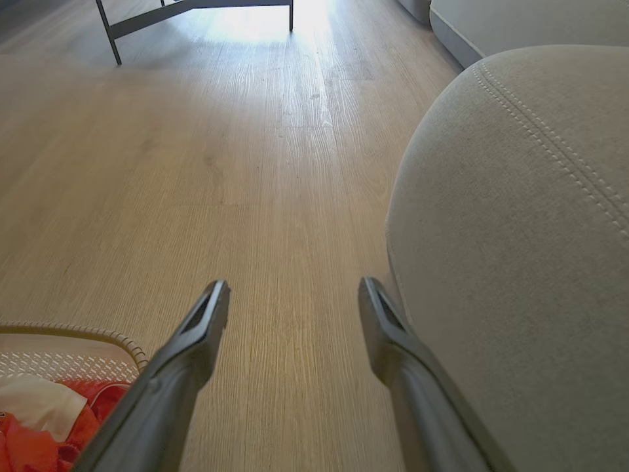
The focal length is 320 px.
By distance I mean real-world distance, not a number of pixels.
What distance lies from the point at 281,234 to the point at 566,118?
0.448 meters

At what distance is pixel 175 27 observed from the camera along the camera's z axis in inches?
53.22

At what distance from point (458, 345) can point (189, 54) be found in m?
1.304

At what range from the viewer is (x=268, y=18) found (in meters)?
1.452

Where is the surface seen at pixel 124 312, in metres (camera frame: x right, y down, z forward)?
(-0.290, 0.117, 0.475)

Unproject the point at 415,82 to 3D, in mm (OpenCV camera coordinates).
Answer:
(310, -477, 1026)

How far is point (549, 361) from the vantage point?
17.8 cm

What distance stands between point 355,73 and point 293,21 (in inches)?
20.07

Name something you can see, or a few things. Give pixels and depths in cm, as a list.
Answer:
- wooden floor [167, 163]: 72.4 cm
- seat [559, 230]: 18.3 cm

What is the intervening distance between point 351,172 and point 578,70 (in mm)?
499

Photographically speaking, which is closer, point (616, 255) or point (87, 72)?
point (616, 255)

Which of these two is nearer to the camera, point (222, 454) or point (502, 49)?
point (222, 454)

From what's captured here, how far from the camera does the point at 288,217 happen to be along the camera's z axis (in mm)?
622

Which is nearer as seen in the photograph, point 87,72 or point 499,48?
point 499,48

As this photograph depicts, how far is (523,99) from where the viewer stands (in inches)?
9.13

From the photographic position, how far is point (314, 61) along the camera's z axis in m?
1.124

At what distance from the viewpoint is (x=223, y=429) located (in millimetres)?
381

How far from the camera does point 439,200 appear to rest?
0.963ft
